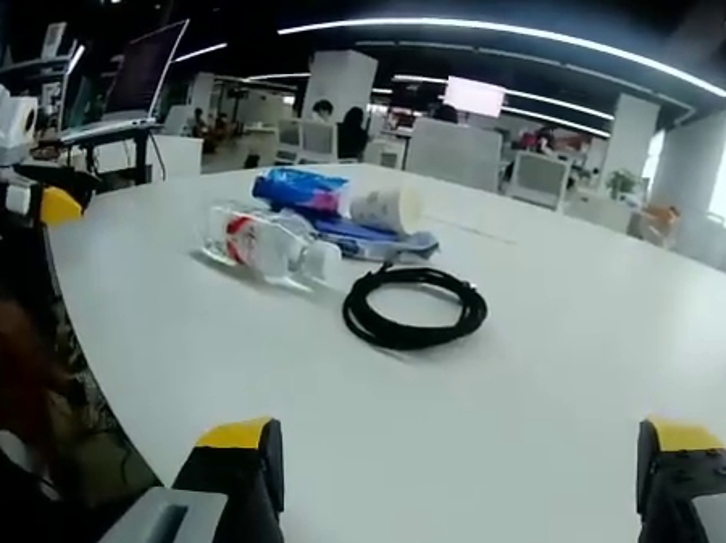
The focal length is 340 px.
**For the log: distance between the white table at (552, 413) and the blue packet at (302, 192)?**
around 15.6 in

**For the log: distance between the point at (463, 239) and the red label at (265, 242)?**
around 13.1 in

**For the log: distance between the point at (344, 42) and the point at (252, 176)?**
around 222.6 in

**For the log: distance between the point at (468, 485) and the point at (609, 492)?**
around 3.2 in

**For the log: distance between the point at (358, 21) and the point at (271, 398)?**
around 218.1 in

